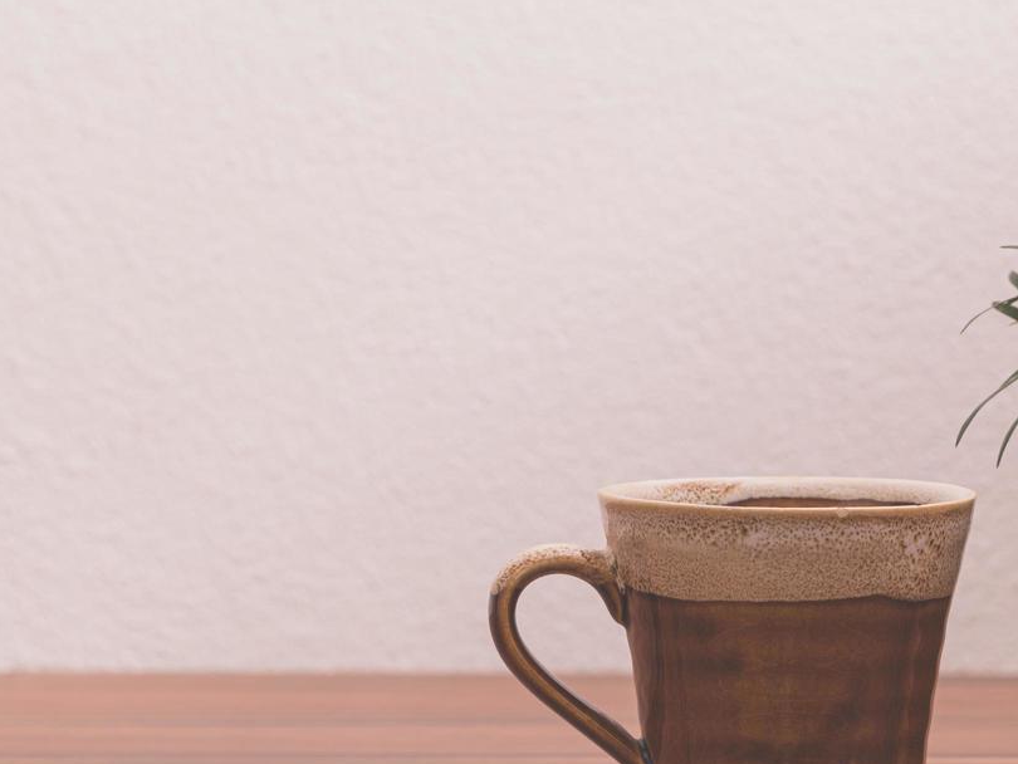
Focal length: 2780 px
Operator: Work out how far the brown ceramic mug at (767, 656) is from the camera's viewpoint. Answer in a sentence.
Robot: Its depth is about 65.4 centimetres.
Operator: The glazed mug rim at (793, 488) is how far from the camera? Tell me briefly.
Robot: Roughly 70.6 centimetres.
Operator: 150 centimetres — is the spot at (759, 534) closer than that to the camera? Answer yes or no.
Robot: Yes.
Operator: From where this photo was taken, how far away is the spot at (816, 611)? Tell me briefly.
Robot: Roughly 65.3 centimetres from the viewpoint.
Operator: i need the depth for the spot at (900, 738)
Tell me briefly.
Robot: Roughly 66.3 centimetres from the viewpoint.
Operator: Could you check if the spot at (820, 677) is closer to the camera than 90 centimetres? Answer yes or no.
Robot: Yes.
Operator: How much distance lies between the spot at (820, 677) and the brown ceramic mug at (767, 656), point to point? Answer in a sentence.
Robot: It comes to 1.3 centimetres.
